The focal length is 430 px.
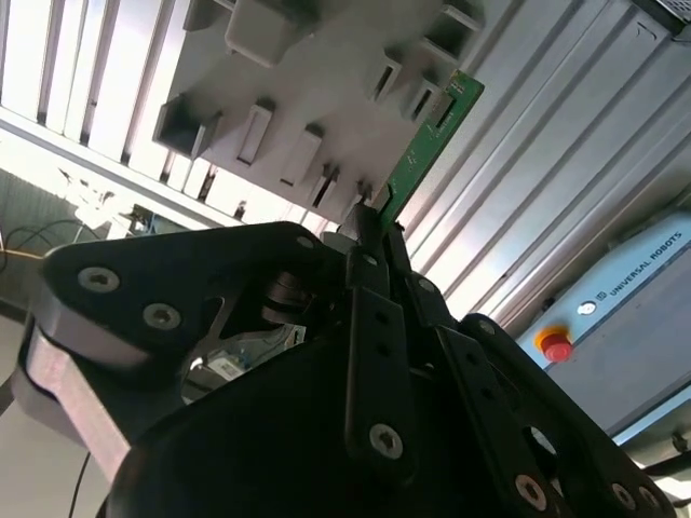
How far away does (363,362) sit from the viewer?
8.0 centimetres

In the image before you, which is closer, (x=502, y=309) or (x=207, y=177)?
(x=207, y=177)

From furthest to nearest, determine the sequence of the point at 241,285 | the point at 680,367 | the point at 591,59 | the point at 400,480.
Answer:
the point at 680,367
the point at 591,59
the point at 241,285
the point at 400,480

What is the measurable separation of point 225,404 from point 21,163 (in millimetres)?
1629

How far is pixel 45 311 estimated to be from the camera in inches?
2.83

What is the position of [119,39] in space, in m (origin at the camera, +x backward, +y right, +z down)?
(-0.351, -0.186, -0.179)

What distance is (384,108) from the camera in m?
0.36

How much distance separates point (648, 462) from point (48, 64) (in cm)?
251.8

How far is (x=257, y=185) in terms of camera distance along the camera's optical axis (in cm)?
40.5

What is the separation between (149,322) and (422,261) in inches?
15.55

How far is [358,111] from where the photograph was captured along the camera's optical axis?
14.37 inches

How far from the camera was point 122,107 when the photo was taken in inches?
15.00

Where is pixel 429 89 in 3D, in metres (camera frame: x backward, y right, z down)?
(-0.332, 0.066, -0.130)

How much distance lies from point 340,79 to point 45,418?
327 millimetres

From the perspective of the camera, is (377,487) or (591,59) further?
(591,59)

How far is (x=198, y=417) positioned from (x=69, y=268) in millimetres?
36

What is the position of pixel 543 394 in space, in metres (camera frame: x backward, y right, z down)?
(-0.105, 0.049, 0.034)

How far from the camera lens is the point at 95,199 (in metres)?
1.36

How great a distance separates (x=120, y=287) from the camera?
0.08 metres

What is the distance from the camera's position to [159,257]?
0.09 metres

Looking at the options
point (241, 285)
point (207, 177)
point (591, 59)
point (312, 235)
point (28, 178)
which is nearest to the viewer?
point (241, 285)

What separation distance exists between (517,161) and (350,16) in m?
0.19

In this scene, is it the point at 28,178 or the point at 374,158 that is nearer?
the point at 374,158
